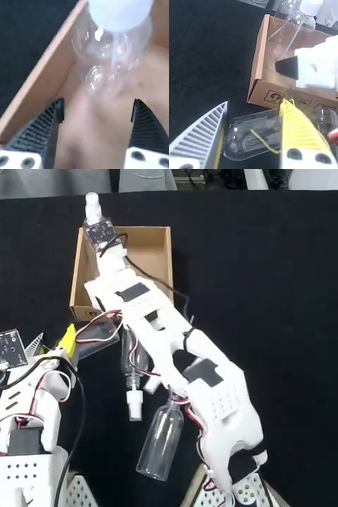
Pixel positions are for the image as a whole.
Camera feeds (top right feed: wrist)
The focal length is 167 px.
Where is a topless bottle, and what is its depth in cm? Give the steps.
Pixel: (253, 136)
Endpoints: (246, 115), (255, 155)
Size in pixels = √((255 - 246)² + (155 - 115)²) = 41 px
Physical size ≈ 4.2 cm
Depth = focal length · physical size / size in pixels = 167 · 4.2 / 41 = 17.1 cm
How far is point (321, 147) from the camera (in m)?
0.084
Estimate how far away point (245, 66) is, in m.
0.274
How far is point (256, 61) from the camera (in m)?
0.232
